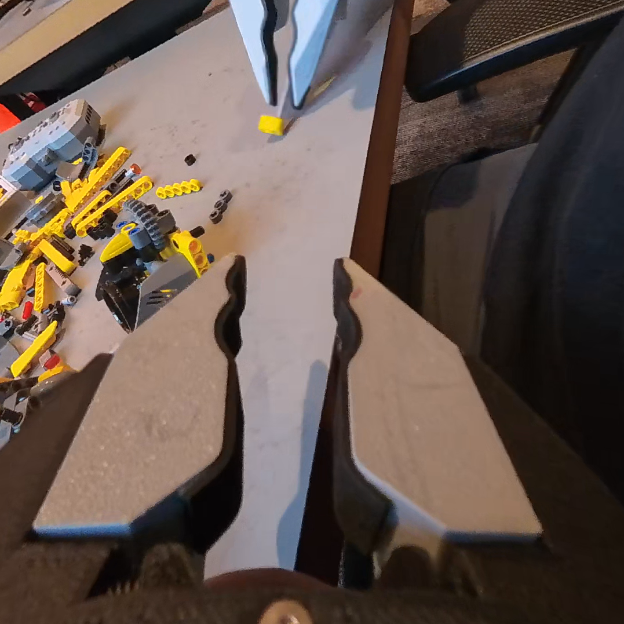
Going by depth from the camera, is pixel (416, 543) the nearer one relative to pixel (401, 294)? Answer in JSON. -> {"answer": true}
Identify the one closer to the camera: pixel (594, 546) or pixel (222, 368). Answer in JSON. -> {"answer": "pixel (594, 546)"}
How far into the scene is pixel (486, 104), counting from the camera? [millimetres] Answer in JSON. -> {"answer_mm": 1236}
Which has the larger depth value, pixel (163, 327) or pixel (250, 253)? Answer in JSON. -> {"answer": "pixel (250, 253)"}
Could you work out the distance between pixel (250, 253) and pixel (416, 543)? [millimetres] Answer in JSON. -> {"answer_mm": 195}
